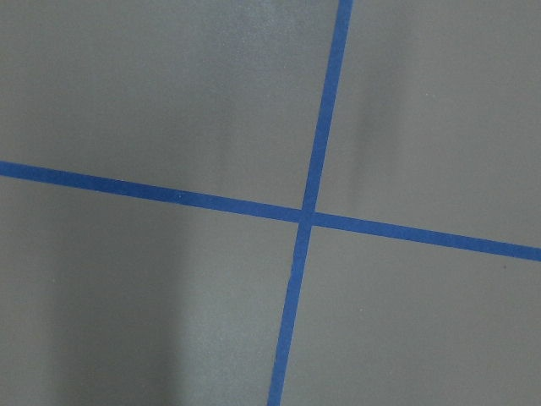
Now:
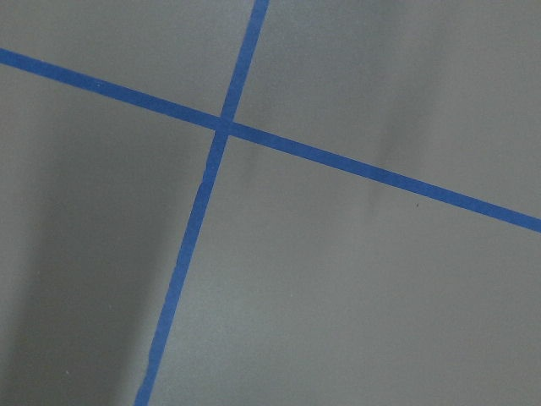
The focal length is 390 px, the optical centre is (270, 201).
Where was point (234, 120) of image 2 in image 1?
[316, 210]
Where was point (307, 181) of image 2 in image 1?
[394, 259]
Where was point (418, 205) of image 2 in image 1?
[505, 266]
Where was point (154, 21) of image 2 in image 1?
[226, 125]
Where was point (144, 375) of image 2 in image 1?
out of view
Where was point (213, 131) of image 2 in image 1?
[297, 223]
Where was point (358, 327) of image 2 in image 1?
[460, 393]
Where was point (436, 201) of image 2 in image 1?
[523, 259]
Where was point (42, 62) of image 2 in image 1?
[123, 181]
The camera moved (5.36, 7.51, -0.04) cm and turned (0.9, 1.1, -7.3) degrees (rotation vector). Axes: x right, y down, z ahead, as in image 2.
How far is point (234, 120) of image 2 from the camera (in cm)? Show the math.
Same point in image 1: (316, 210)
Lens distortion: small
Without the rotation = (316, 210) rotated by (-0.9, -1.1, 7.3) degrees = (307, 221)
Shift in y = 221 − 120 = 101 px
Pixels from centre = 221 − 201 = 20 px
Depth = (focal length × move down − pixels from centre × move ahead) ÷ shift = (390 × 7.51 − 20 × (-0.04)) ÷ 101 = (2928.9 − (-0.8)) ÷ 101 = 2929.7 ÷ 101 = 29.0 cm
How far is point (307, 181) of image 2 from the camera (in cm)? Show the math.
Same point in image 1: (394, 259)
Lens distortion: small
Without the rotation = (394, 259) rotated by (-0.9, -1.1, 7.3) degrees = (377, 280)
Shift in y = 280 − 181 = 99 px
Pixels from centre = 280 − 201 = 79 px
Depth = (focal length × move down − pixels from centre × move ahead) ÷ shift = (390 × 7.51 − 79 × (-0.04)) ÷ 99 = (2928.9 − (-3.16)) ÷ 99 = 2932.06 ÷ 99 = 29.6 cm
